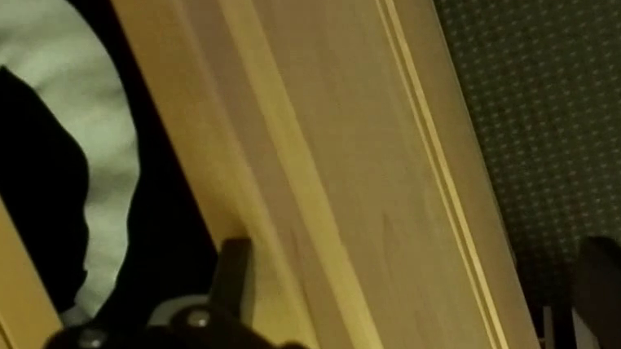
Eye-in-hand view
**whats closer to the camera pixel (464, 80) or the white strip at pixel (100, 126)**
The white strip at pixel (100, 126), by the look of it.

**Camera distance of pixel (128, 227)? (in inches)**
Estimated at 9 inches.

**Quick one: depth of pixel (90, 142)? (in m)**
It's 0.22 metres away.

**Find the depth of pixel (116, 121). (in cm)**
I'd estimate 22 centimetres.

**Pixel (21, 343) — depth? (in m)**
About 0.17 metres from the camera.

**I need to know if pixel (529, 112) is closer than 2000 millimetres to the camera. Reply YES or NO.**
YES.

